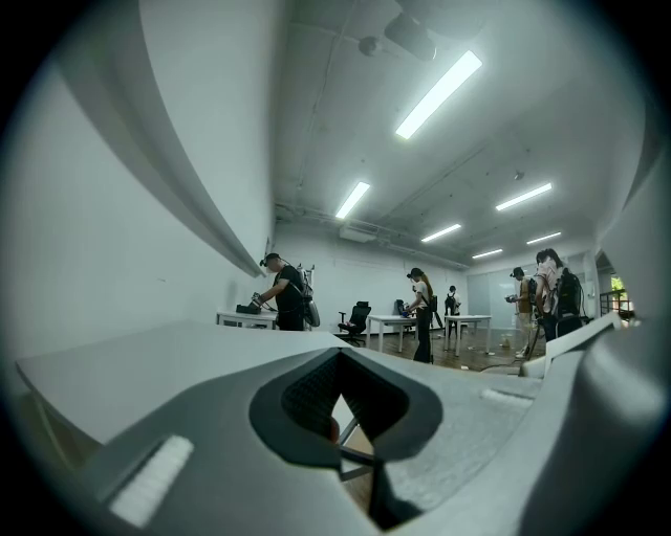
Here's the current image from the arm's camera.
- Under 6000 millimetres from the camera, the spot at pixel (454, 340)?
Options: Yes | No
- Yes
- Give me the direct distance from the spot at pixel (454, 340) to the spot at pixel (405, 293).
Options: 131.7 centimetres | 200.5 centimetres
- 200.5 centimetres
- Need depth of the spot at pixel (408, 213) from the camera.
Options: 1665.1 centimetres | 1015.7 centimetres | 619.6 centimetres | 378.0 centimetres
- 378.0 centimetres
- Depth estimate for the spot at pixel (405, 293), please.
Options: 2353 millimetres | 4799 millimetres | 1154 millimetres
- 4799 millimetres
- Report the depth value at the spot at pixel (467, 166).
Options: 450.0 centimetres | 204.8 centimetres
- 204.8 centimetres
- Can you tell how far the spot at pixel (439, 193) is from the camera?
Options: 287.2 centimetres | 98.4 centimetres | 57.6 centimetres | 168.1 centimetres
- 287.2 centimetres
